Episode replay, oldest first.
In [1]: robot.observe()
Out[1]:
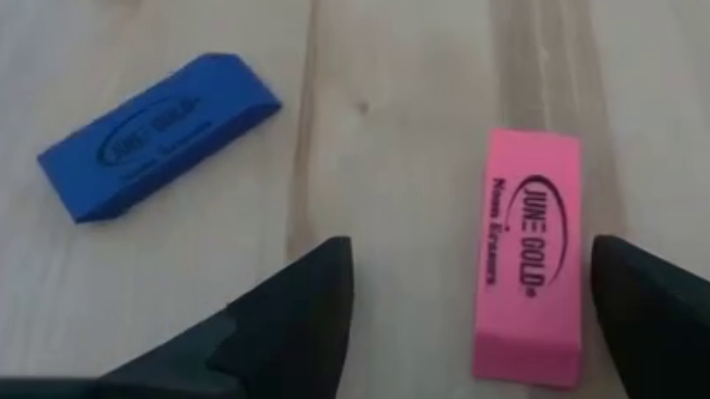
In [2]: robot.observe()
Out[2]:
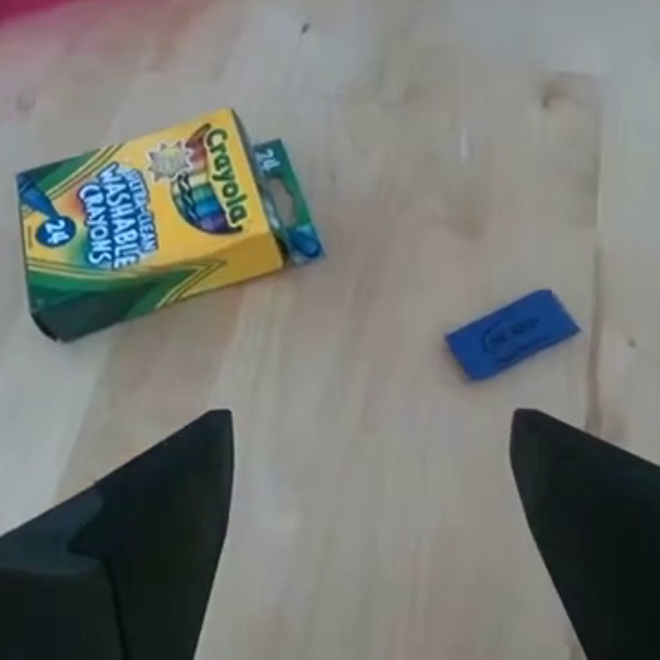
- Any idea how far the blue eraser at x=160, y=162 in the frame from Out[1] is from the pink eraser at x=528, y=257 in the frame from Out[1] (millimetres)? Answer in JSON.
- {"answer_mm": 79}
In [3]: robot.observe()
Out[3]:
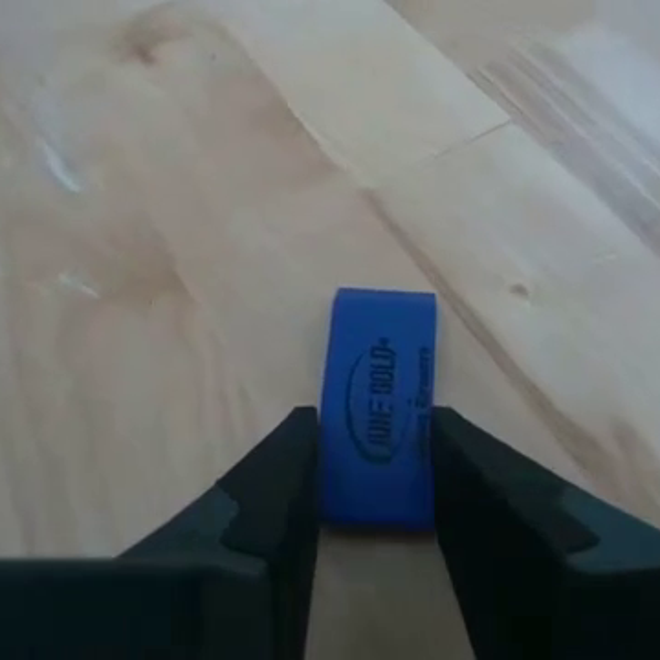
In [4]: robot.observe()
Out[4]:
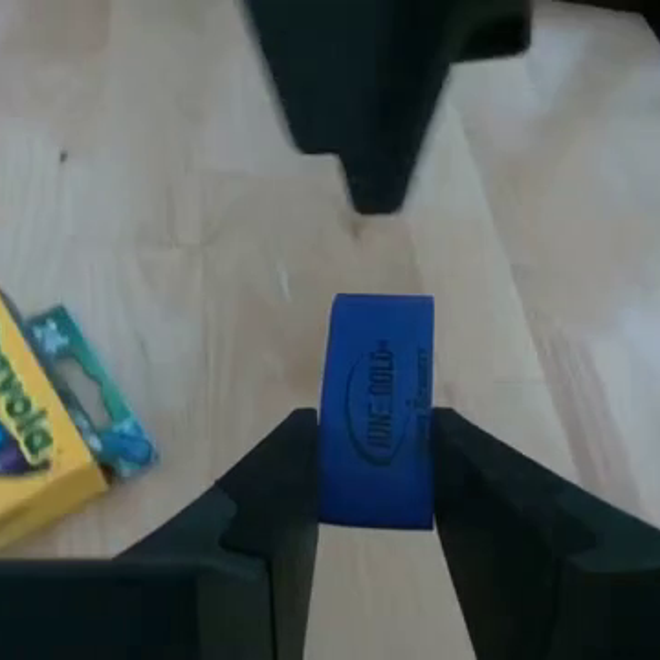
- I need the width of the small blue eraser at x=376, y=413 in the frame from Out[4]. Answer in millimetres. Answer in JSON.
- {"answer_mm": 20}
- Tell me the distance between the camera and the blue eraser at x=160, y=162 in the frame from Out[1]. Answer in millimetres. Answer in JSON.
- {"answer_mm": 117}
